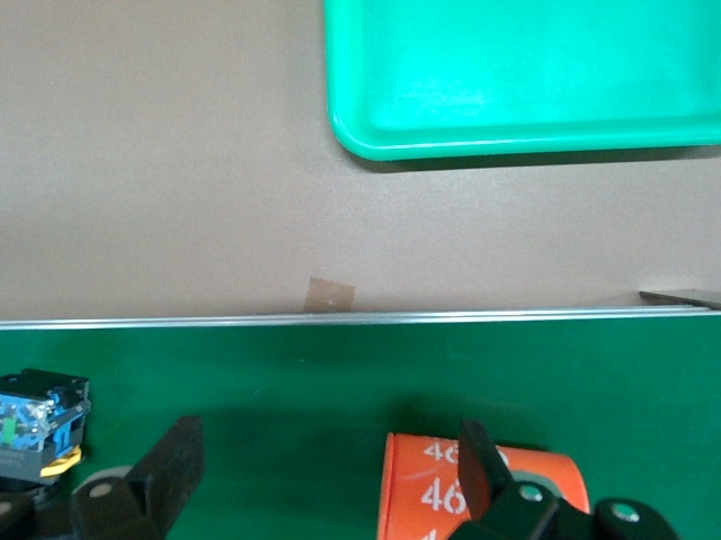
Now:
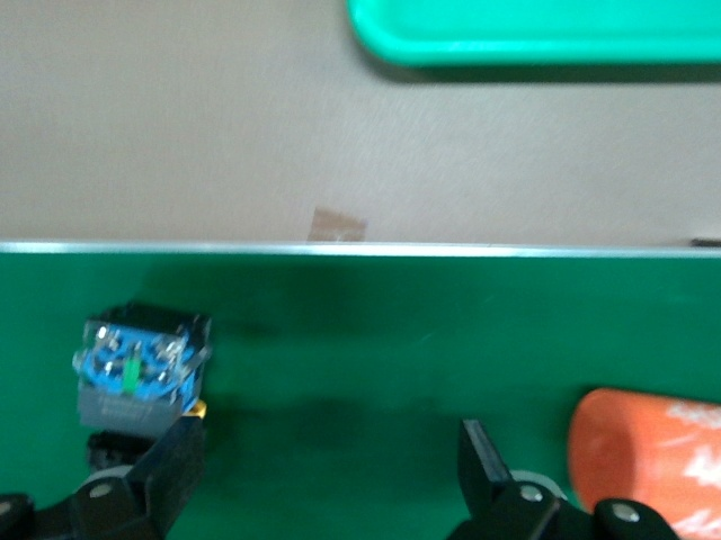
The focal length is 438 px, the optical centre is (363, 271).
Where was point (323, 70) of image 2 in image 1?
[313, 164]
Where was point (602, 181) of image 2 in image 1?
[555, 246]
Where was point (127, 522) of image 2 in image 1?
on the gripper
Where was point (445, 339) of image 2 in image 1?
[413, 392]
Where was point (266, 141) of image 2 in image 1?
[267, 223]
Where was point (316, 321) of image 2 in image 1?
[306, 380]
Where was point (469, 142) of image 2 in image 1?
[438, 218]
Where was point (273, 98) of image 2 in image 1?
[272, 189]
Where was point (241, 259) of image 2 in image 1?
[245, 331]
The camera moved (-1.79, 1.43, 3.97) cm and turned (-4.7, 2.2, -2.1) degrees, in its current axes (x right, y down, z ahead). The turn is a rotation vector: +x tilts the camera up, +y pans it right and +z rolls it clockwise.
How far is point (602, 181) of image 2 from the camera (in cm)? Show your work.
Same point in image 1: (555, 246)
Lens distortion: small
Without the rotation = (555, 246) rotated by (4.7, -2.2, 2.1) degrees = (538, 217)
Parallax in x = 538 - 602 = -64 px
Pixels from centre = 538 - 363 = 175 px
Depth = (focal length * move right - pixels from centre * move ahead) / parallax = (438 * (-1.79) - 175 * 3.97) / (-64) = (-784.02 - 694.75) / (-64) = -1478.77 / (-64) = 23.1 cm
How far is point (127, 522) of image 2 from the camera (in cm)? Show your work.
Same point in image 1: it moves with the camera, so can't triangulate
Depth by eye ≈ 9.1 cm
